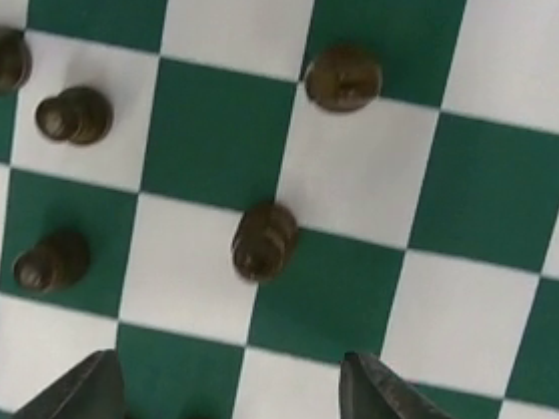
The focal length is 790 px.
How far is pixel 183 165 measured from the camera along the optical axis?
0.702 feet

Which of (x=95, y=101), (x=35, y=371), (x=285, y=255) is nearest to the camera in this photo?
(x=285, y=255)

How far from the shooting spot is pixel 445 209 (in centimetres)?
21.2

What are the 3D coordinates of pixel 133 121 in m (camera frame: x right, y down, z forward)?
(-0.040, -0.024, 0.213)

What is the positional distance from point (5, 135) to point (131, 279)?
0.174ft

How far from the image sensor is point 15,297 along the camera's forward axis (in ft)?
0.731

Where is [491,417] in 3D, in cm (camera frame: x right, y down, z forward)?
(6.0, 5.9, 22.2)

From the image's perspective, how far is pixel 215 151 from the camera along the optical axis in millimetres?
213

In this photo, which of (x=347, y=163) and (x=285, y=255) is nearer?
(x=285, y=255)

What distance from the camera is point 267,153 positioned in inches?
8.35

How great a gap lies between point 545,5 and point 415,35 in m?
0.032

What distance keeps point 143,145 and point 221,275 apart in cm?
4.2

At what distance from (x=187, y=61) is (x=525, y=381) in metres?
0.128

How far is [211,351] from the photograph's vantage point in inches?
8.76

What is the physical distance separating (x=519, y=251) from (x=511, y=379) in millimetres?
37

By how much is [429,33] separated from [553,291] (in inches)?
3.01

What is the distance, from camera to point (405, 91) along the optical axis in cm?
20.7

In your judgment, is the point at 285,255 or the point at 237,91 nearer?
the point at 285,255

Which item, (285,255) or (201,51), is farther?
(201,51)

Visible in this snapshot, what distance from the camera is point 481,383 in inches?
8.67

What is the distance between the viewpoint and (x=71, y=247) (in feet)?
0.696

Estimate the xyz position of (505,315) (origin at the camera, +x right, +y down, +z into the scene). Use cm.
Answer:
(6.2, 2.9, 21.6)

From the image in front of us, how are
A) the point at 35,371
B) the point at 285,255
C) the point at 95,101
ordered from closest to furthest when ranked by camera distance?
the point at 285,255 < the point at 95,101 < the point at 35,371
